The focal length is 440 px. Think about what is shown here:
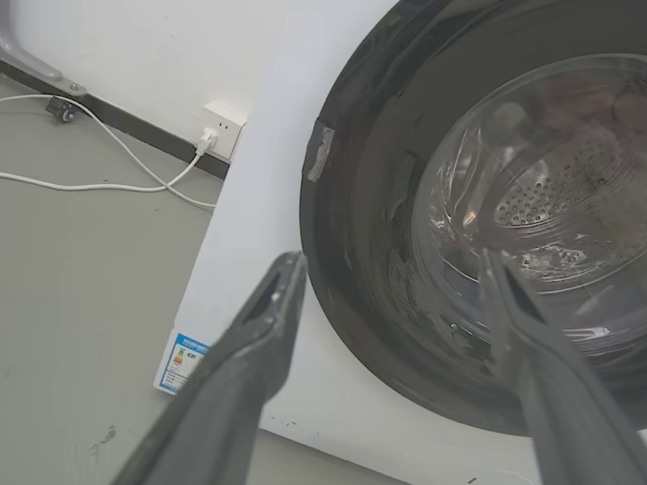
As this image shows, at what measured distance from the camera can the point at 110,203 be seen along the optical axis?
0.95 m

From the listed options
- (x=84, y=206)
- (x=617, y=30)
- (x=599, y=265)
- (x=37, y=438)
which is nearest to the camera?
(x=617, y=30)

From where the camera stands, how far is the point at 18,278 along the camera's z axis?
2.441ft

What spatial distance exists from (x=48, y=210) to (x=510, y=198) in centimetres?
81.0

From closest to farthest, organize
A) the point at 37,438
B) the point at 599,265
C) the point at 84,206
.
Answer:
the point at 599,265, the point at 37,438, the point at 84,206

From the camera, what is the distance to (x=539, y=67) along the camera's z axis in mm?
326

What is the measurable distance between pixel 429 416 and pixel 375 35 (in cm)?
47.1

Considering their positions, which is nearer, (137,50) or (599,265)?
(599,265)

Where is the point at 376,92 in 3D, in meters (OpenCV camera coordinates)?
(0.041, -0.116, 0.337)

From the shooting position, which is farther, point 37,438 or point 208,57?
point 208,57

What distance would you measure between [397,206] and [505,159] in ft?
0.38

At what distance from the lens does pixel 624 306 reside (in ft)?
1.39

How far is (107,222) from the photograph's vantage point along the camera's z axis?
905 mm

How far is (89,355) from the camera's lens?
684 millimetres

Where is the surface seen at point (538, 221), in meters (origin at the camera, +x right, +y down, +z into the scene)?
(0.224, -0.023, 0.435)

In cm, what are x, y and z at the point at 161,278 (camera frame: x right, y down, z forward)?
(-28.0, 6.2, 84.3)

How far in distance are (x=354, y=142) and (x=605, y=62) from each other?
8.31 inches

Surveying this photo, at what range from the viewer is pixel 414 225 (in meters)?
0.43

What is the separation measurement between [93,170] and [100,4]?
347 millimetres

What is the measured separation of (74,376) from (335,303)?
418 mm

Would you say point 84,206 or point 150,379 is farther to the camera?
point 84,206

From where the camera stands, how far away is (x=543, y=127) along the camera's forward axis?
1.250 ft

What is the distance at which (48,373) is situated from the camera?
643 millimetres
